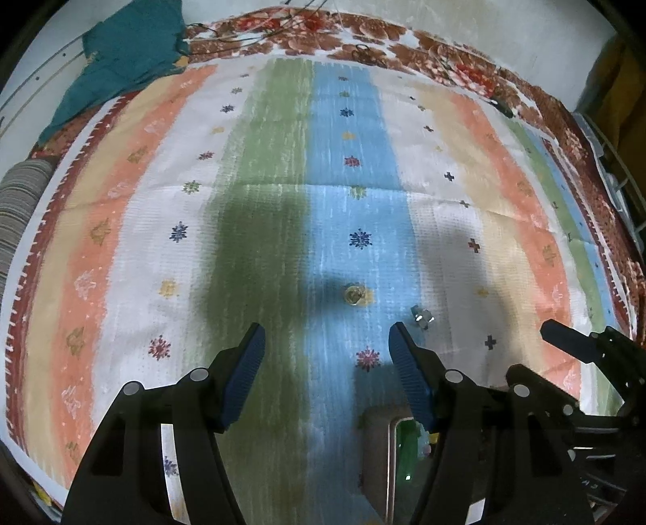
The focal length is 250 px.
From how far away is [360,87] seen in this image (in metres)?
0.376

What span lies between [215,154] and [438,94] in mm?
492

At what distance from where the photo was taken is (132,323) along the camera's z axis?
0.586 ft

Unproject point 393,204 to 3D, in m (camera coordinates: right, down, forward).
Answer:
(0.075, -0.071, 0.269)

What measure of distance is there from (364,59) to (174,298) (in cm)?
64.3

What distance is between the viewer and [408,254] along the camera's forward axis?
247mm

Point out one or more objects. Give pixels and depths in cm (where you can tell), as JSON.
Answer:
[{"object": "striped pillow", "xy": [20, 202]}, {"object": "tray", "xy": [378, 444], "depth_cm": 14.1}, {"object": "gold ring", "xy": [353, 294]}, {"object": "floral bedspread", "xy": [464, 69]}, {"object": "striped cloth", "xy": [283, 182], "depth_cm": 26.3}, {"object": "teal garment", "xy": [121, 61]}]

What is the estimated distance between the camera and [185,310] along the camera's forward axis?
0.194 meters

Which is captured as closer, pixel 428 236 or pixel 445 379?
pixel 445 379

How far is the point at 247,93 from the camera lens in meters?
0.332

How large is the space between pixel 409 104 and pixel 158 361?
534mm

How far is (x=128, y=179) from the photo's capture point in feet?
0.787

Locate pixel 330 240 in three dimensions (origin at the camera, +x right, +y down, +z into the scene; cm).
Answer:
(0.3, -2.6, 24.4)

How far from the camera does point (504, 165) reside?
35.3 centimetres

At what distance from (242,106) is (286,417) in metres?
0.412

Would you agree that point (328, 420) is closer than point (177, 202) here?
Yes

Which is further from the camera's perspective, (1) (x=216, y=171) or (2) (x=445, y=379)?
(1) (x=216, y=171)

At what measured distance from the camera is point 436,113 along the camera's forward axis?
38.2cm
